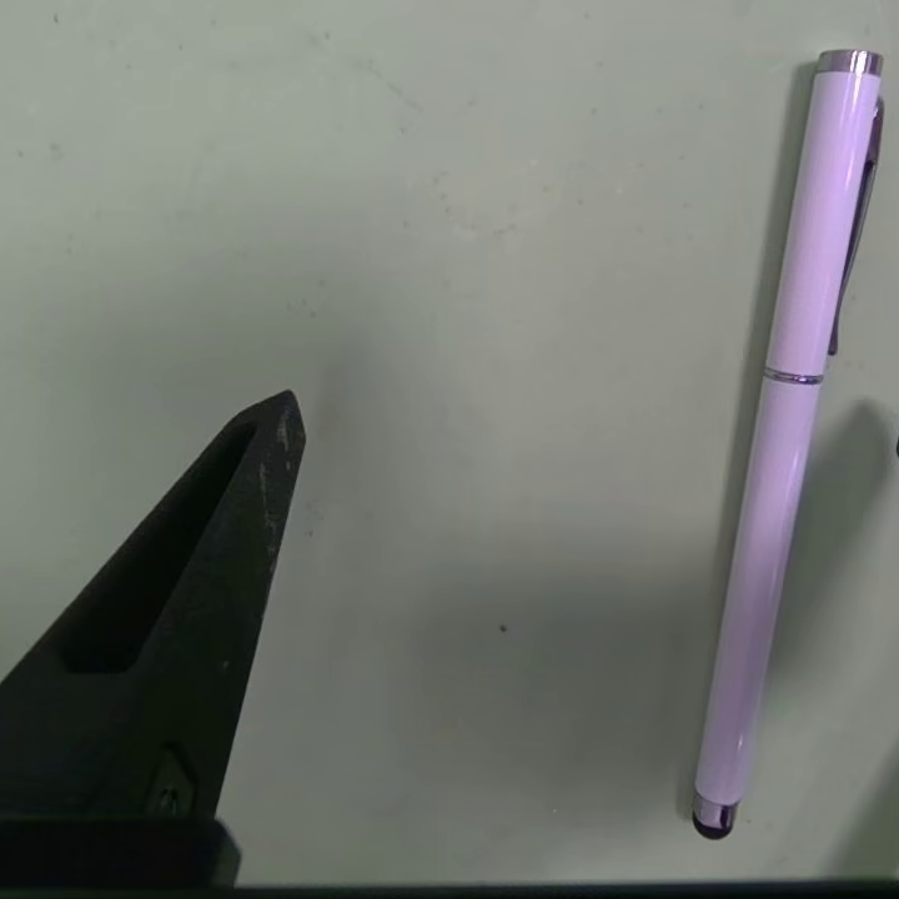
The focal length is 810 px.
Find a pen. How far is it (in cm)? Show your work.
Position in the image: (793, 426)
Edges: (721, 837), (857, 51)
Apparent size = sqrt((857 - 721)^2 + (837 - 51)^2) = 798 px
Physical size: about 13.5 cm
Distance from the camera = focal length * physical size / apparent size = 810 * 13.5 / 798 = 13.7 cm
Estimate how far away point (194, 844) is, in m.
0.06
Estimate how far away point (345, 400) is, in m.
0.14
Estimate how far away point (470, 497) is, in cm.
14.2
